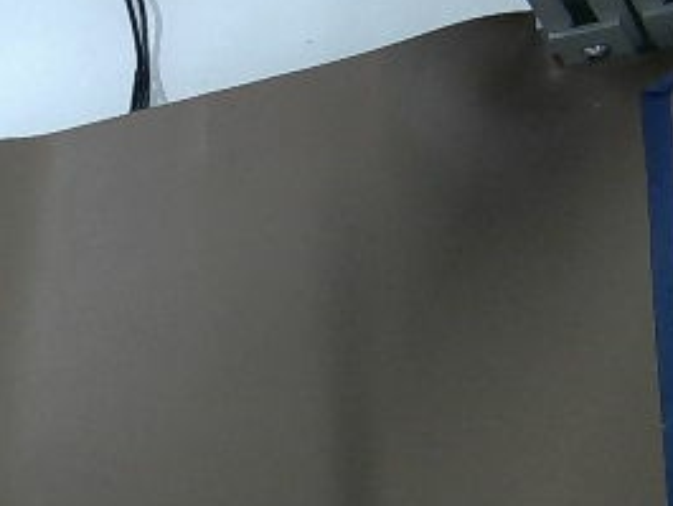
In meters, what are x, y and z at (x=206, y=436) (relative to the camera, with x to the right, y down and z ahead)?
(-0.055, 0.078, 0.495)

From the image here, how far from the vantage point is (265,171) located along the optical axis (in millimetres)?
529

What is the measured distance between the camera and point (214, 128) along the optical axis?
55.0 centimetres

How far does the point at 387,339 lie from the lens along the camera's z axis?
473mm

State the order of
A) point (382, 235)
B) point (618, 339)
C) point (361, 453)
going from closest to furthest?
1. point (618, 339)
2. point (361, 453)
3. point (382, 235)

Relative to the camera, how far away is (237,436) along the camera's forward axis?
488 millimetres

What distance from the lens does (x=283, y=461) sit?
474 mm

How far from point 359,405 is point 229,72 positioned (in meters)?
0.298

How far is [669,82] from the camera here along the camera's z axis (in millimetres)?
451

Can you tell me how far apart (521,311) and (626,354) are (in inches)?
1.63

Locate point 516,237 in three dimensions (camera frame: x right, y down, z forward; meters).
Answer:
(0.068, -0.006, 0.463)

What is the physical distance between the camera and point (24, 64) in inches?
31.10

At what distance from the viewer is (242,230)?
1.718 feet

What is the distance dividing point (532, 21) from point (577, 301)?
4.68 inches

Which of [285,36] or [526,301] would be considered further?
[285,36]

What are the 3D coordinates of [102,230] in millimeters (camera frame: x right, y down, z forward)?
(-113, -11, 560)

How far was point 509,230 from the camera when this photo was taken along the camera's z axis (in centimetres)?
46.5

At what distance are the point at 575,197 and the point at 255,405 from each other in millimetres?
151

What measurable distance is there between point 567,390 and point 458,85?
0.448ft

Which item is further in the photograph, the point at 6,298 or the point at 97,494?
the point at 6,298

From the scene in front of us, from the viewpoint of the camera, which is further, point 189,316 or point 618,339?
point 189,316

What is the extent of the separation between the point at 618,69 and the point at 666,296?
0.299 feet

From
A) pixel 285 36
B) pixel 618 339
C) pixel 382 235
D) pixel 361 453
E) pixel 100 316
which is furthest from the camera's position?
pixel 285 36
